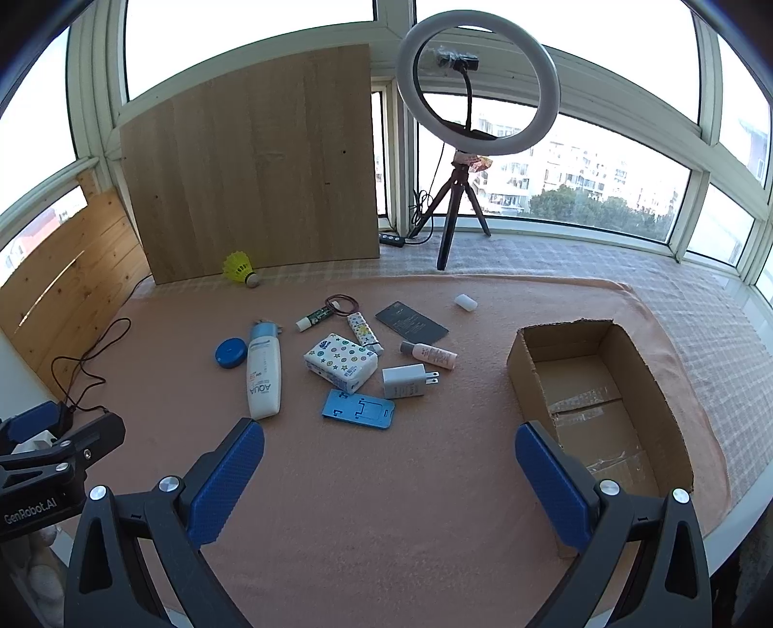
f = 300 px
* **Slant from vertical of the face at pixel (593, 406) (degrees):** 84
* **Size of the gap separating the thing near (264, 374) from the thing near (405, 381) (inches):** 5
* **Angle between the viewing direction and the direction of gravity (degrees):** 48
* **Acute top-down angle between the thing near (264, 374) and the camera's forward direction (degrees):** 10
